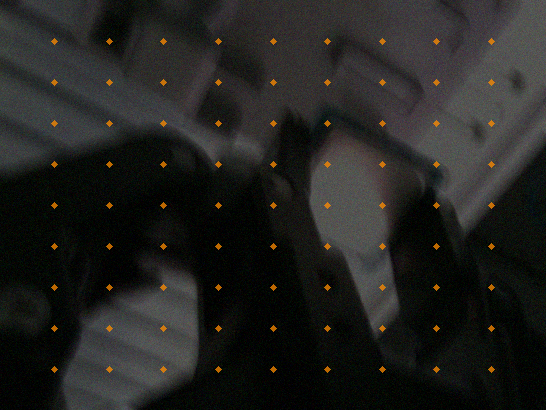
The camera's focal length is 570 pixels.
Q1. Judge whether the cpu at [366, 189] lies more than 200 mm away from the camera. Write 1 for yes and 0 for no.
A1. 0

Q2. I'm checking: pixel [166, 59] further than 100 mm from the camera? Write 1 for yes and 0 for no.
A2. 1

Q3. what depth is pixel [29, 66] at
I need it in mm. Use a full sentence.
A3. The depth of pixel [29, 66] is 380 mm.

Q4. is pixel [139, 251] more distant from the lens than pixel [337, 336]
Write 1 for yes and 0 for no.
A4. 1

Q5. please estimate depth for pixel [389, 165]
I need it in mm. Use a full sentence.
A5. The distance from the camera to pixel [389, 165] is 158 mm.

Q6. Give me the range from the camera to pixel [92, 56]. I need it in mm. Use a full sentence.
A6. From the viewpoint of this photo, pixel [92, 56] is 372 mm away.

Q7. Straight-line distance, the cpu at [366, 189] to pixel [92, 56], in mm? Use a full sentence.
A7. The real-world distance between the cpu at [366, 189] and pixel [92, 56] is approximately 269 mm.

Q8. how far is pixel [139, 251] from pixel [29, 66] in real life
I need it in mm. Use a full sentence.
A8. Pixel [29, 66] and pixel [139, 251] are 311 mm apart.

